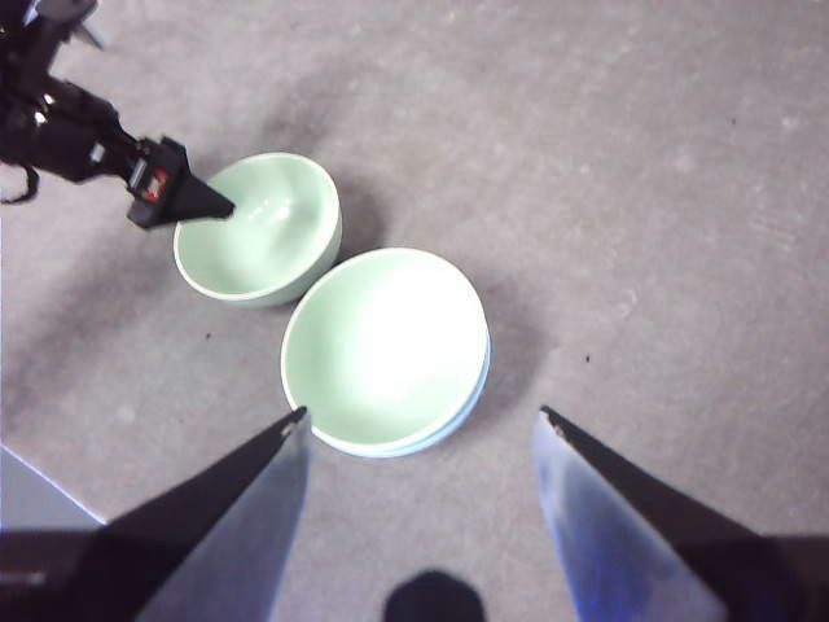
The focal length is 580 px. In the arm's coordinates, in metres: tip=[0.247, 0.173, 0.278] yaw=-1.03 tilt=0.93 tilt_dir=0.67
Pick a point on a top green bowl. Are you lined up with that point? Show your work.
Top green bowl: pixel (261, 258)
Going straight down, the gripper lands at: (493, 577)
Offset right in the picture ~ -0.185 m
Offset up in the picture ~ 0.251 m
Picture right, in the arm's axes = (cos(yaw), sin(yaw)) = (cos(-1.03), sin(-1.03)) = (0.515, -0.857)
Picture up, in the arm's axes = (-sin(yaw), cos(yaw)) = (0.857, 0.515)
Move = offset right * picture right + offset up * picture up = -0.185 * (0.515, -0.857) + 0.251 * (0.857, 0.515) = (0.120, 0.288) m
Target = tip + move = (0.247, 0.173) + (0.120, 0.288) = (0.367, 0.461) m
Length of the move = sqrt(0.120**2 + 0.288**2) = 0.312 m
Lined up (within 0.02 m)? 0.312 >= 0.02, so no
